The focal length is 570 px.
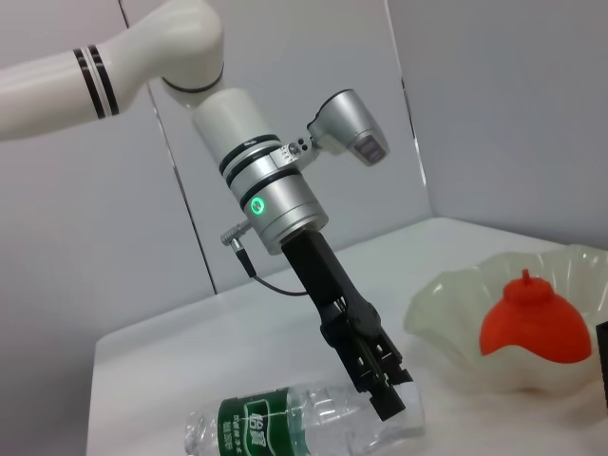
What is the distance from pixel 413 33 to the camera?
2.914 feet

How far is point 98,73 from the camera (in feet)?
1.372

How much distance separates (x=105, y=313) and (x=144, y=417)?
31.6cm

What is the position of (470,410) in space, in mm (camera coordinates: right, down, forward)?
(124, 141, 449)

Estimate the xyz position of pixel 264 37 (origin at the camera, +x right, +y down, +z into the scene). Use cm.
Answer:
(-6.9, -28.8, 86.7)

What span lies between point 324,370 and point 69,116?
33.2 cm

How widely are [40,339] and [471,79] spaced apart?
28.06 inches

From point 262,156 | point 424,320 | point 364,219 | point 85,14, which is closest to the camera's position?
point 262,156

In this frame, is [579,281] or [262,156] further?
[579,281]

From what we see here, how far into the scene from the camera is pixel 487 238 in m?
0.832

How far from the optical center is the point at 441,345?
0.515 meters

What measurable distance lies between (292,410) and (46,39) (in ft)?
2.043

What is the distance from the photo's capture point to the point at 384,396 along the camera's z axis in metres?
0.415

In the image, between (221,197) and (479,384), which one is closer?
(479,384)

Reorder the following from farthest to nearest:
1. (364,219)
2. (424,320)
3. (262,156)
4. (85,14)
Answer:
(364,219) → (85,14) → (424,320) → (262,156)

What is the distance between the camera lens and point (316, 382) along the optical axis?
55.9 centimetres

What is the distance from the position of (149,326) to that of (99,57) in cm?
50.1

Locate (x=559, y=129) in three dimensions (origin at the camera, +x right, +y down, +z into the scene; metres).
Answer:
(0.300, -0.120, 0.700)

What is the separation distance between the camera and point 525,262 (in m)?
0.580

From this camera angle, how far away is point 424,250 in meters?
0.851

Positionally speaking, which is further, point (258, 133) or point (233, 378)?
point (233, 378)

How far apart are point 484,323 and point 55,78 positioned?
1.275 ft

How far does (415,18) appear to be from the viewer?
0.871 m
